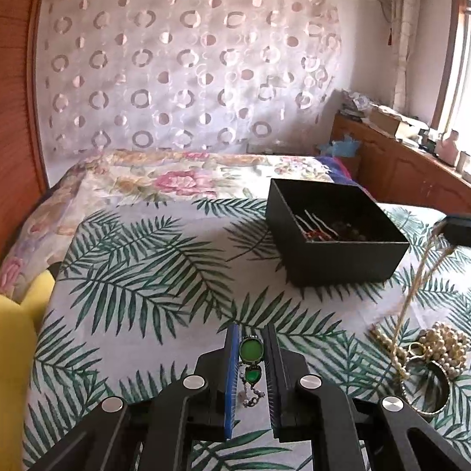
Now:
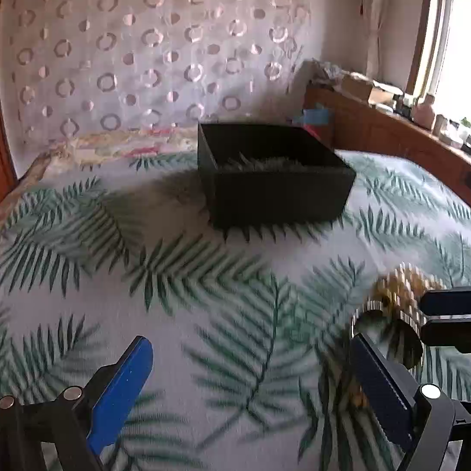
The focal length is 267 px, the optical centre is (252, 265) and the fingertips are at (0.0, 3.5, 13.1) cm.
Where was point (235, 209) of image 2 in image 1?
[314, 273]
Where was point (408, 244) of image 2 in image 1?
[441, 300]
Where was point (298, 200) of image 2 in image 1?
[362, 265]
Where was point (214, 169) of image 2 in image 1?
[301, 237]
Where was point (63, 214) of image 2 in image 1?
[138, 254]
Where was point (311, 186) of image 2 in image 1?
[373, 253]
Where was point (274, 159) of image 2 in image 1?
[341, 224]
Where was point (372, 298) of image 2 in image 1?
[416, 349]
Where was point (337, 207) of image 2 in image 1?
[390, 270]
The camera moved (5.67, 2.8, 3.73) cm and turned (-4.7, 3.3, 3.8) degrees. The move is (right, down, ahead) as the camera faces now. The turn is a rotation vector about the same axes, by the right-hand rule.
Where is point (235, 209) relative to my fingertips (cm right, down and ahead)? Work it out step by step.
In image 1: (314, 273)
Lens distortion: small
Corrected for the turn = (314, 273) rotated by (4.7, -3.3, -3.8) degrees = (298, 248)
Disparity in x = 298 - 235 = 63 px
Pixels from centre = 298 - 252 = 46 px
Depth = (focal length × move right - pixels from centre × move ahead) / disparity = (267 × 5.67 - 46 × 3.73) / 63 = (1513.89 - 171.58) / 63 = 1342.31 / 63 = 21.3 cm
Right of the camera = (x - centre x) × depth / focal length = (235 - 252) × 21.3 / 267 = -1.4 cm
Down from the camera = (y - centre y) × depth / focal length = (209 - 265) × 21.3 / 267 = -4.5 cm
Offset = (right, down, depth) - fingertips = (-1.4, -4.5, 21.3) - (0.0, 3.5, 13.1) = (-1.4, -8.0, 8.2) cm
If I closed now, would that point be between the fingertips? no
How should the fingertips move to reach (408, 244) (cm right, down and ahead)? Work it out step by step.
In image 1: (441, 300)
Lens distortion: too large to triangulate
Depth ≈ 24.4 cm
Right of the camera ≈ 16.4 cm
Down from the camera ≈ -2.2 cm
Offset = (right, down, depth) - fingertips = (16.4, -2.2, 24.4) - (0.0, 3.5, 13.1) = (16.4, -5.7, 11.3) cm
If I closed now, would that point be between the fingertips? no
